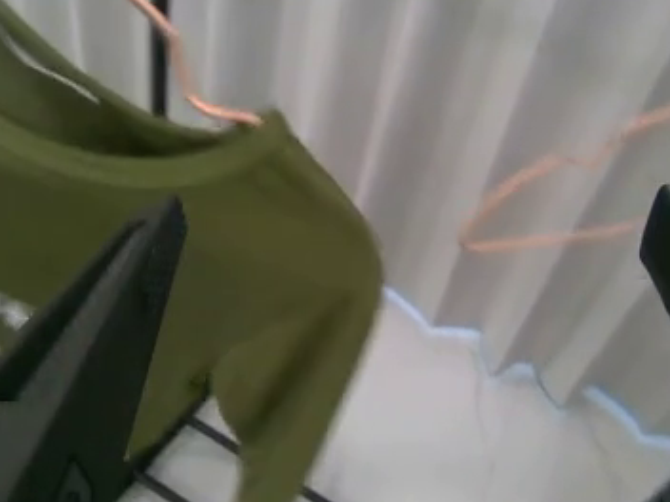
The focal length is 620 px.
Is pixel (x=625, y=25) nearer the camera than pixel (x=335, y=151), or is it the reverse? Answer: pixel (x=625, y=25)
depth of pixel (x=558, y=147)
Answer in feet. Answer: 3.8
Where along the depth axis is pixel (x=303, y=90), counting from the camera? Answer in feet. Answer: 4.4
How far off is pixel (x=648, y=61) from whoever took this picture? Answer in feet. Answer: 3.3
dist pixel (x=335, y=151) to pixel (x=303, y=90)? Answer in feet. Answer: 0.5
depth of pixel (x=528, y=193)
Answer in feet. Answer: 4.0
